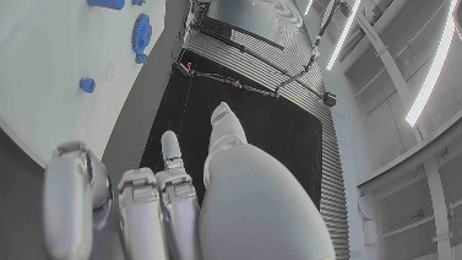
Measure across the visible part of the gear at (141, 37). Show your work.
Actual size ≈ 7.7 cm
Endpoints: (141, 14), (141, 63)
Size in the image = 63 − 14 = 49 px
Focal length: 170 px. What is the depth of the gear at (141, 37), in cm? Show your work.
Depth = focal length × actual size / size in the image = 170 × 7.7 / 49 = 26.7 cm
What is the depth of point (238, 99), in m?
1.111
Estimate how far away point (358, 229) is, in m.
1.471
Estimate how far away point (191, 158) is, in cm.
91.8
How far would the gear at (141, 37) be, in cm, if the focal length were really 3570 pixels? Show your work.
Depth = focal length × actual size / size in the image = 3570 × 7.7 / 49 = 561.0 cm
